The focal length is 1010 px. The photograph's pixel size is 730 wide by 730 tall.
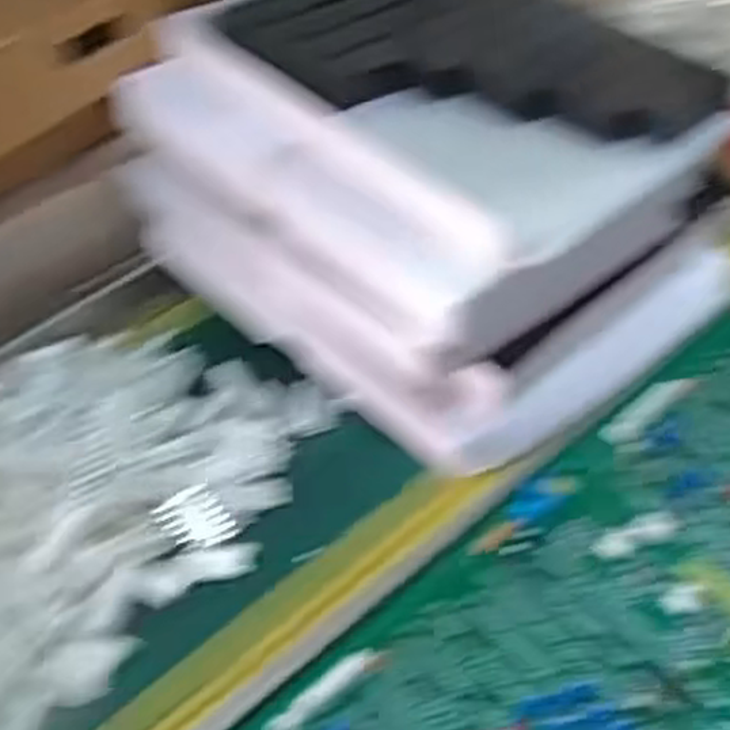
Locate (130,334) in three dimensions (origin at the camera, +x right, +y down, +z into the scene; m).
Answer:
(-0.108, -0.015, 0.496)

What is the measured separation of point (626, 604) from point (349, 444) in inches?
5.27

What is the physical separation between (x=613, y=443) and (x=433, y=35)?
19.9 cm

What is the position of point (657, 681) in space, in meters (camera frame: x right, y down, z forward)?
(0.106, 0.115, 0.360)

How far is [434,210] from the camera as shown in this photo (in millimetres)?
370

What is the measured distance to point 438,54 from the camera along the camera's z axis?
443 mm

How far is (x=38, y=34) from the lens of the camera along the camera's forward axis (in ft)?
1.41

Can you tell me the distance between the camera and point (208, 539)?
1.363 feet

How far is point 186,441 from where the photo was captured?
0.44 metres

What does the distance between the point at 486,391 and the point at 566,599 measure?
86 mm

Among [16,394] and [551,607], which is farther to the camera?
[16,394]

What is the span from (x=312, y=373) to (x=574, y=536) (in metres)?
0.14

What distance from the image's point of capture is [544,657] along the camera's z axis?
1.229 ft

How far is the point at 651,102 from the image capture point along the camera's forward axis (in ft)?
1.43

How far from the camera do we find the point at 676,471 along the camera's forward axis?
0.41 m

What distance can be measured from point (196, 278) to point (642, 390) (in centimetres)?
21.3

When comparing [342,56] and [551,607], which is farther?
[342,56]

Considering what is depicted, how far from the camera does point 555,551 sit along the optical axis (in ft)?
1.32

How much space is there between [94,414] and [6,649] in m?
0.10

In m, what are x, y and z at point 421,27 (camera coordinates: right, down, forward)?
(0.026, -0.153, 0.455)

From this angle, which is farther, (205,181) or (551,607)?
(205,181)
